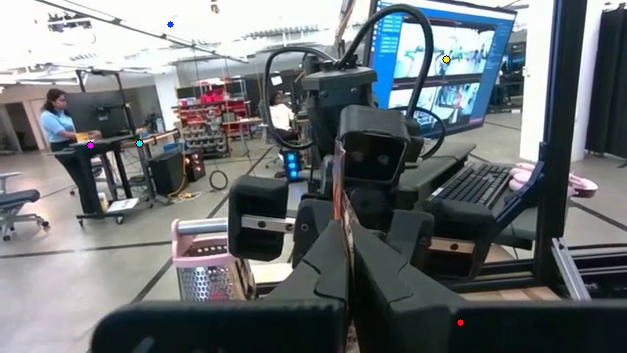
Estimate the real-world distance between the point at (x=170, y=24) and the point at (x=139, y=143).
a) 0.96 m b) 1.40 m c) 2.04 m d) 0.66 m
c
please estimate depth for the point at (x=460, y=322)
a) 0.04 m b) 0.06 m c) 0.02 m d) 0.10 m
a
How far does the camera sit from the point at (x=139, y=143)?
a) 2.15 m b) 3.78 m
b
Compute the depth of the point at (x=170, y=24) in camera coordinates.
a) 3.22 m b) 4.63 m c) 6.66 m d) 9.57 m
b
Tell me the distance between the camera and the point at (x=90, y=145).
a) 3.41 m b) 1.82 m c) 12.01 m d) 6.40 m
a
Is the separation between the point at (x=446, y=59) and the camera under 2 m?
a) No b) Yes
b
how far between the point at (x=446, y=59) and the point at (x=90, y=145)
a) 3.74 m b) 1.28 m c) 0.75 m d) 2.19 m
a
